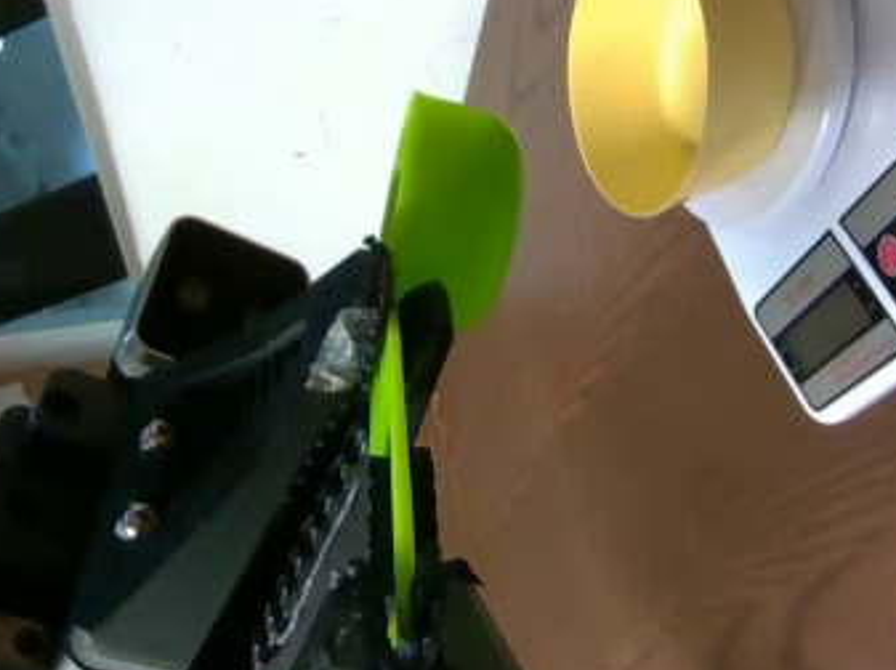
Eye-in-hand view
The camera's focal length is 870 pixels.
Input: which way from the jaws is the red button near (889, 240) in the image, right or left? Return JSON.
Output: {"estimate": "right"}
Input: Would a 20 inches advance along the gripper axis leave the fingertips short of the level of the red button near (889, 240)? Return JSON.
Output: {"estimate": false}
